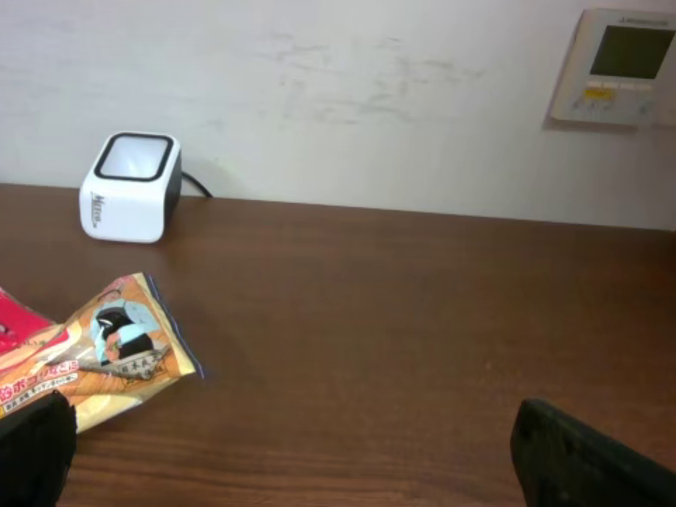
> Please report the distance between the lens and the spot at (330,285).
approx. 45.8 cm
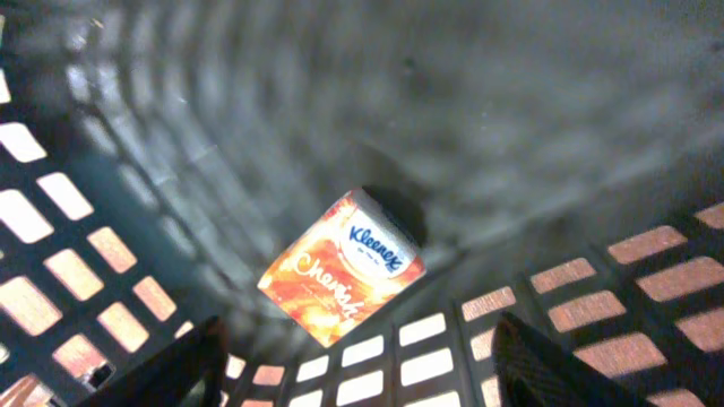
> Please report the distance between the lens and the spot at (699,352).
approx. 11.7 cm
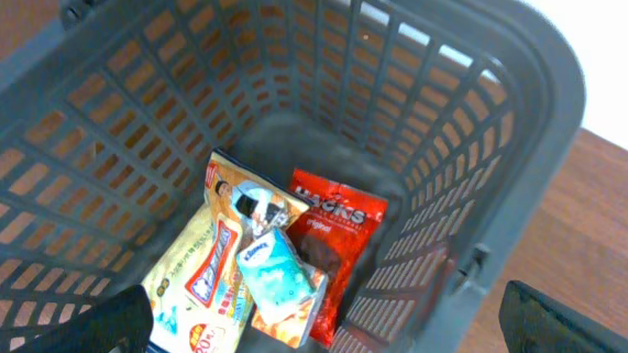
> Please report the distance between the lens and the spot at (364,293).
approx. 36.7 cm
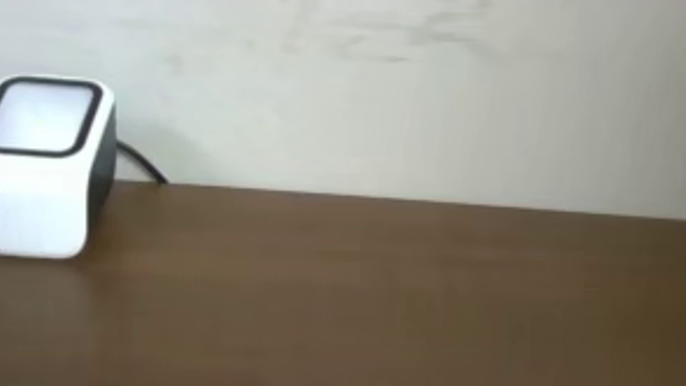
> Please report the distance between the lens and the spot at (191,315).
approx. 44.5 cm
